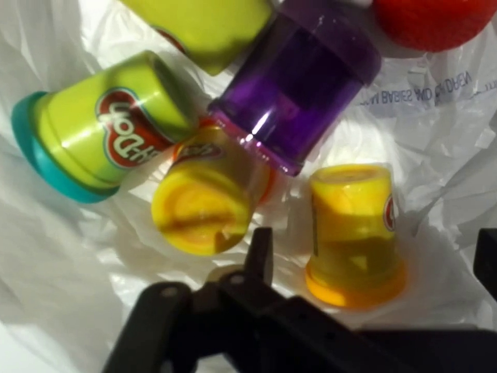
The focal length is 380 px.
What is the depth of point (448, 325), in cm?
18.7
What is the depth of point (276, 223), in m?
0.197
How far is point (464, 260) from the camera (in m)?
0.193
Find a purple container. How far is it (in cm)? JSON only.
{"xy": [308, 69], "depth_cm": 13.1}
